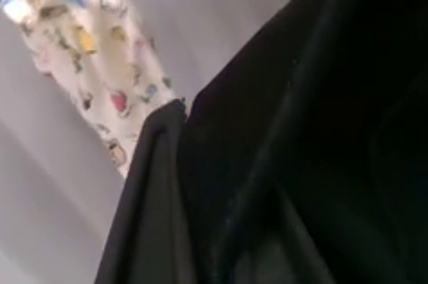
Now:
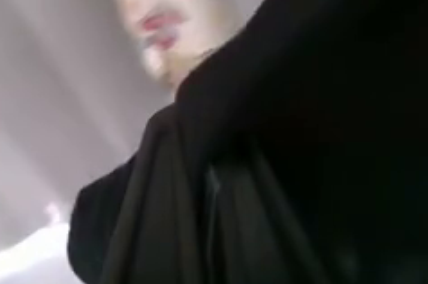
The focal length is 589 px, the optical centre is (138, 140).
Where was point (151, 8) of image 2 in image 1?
hidden
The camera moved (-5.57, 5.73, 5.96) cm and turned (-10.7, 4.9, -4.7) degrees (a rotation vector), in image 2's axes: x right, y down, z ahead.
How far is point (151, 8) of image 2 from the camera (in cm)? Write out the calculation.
Match in image 1: hidden, so can't triangulate
Estimated depth: about 65.2 cm
